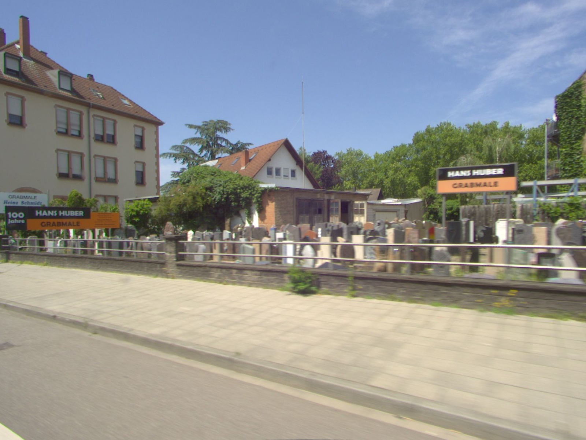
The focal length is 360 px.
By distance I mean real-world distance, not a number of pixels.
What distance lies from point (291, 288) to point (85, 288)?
4847 mm

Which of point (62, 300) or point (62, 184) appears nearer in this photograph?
point (62, 300)

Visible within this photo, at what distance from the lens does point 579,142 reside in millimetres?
23486

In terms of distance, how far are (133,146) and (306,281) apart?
32802 mm

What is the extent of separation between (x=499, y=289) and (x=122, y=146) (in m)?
35.1

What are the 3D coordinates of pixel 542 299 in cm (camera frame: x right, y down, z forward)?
(345, 106, 484)

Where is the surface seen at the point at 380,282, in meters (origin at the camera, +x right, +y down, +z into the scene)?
(1.51, 1.03, 6.13)

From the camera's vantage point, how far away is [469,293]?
17.4ft

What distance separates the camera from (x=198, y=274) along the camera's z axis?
8684 millimetres

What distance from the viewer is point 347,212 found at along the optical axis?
1123 inches

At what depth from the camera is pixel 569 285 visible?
555 centimetres

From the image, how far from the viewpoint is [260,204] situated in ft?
73.4

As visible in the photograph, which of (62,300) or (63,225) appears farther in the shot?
(63,225)

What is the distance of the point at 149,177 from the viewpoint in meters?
36.3

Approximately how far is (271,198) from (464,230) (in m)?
11.9

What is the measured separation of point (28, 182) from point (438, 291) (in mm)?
31099

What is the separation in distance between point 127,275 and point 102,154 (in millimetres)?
26382

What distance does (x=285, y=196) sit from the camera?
75.1 ft

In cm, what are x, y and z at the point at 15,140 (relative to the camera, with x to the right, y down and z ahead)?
(-1965, -537, 2630)

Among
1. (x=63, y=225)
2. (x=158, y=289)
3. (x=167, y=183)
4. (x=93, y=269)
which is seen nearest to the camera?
(x=158, y=289)

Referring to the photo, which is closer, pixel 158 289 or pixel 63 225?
pixel 158 289

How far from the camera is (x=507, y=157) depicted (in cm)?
3761

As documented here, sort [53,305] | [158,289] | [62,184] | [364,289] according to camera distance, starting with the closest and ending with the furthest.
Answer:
[364,289], [53,305], [158,289], [62,184]
